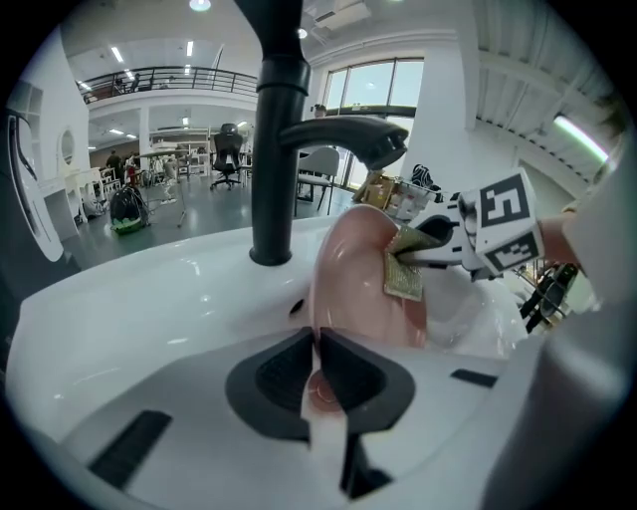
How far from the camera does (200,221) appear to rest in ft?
4.013

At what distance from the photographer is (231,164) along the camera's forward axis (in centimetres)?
218.2

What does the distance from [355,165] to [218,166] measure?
368.5 centimetres

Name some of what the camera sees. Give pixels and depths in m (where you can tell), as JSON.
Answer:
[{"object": "scrubber", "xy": [403, 269], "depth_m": 0.221}, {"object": "faucet", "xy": [284, 140]}]

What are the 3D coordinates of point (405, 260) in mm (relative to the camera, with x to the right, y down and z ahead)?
(137, 10, 207)

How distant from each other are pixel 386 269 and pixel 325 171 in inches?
58.21

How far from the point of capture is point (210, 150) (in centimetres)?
347.7

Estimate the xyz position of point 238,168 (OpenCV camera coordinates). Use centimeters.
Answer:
(-138.7, -153.9, 230.6)

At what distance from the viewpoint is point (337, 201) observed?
282.7 centimetres

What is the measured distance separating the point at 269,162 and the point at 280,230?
0.063 m

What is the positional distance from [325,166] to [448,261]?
1.520m

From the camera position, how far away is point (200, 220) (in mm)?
1241

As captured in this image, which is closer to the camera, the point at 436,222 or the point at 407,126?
the point at 436,222

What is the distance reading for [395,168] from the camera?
10.652 ft

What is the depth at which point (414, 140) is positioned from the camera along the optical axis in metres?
2.486

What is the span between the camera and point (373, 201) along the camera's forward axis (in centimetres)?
298.6
